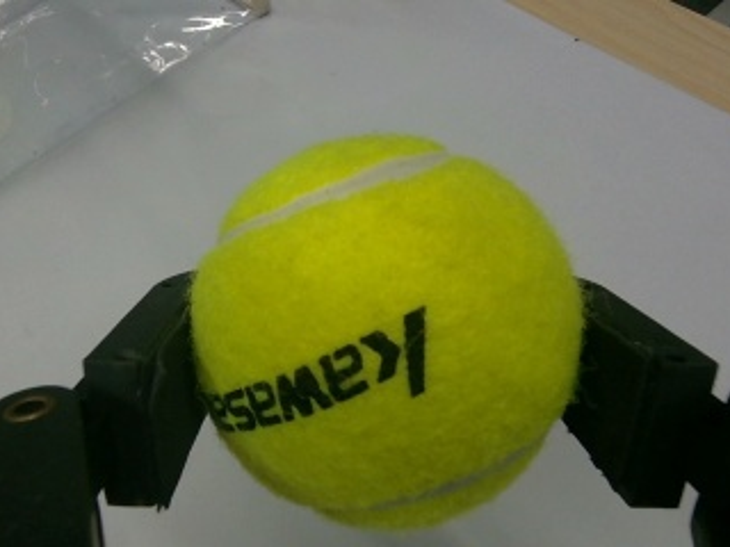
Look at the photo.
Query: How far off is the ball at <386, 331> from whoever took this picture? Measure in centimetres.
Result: 6.4
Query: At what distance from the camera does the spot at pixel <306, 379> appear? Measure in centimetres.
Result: 6.6
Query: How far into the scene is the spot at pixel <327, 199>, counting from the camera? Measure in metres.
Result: 0.069
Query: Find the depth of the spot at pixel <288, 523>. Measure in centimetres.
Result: 16.3
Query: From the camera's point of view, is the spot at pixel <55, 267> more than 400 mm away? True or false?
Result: false
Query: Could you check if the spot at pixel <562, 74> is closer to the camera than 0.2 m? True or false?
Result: false
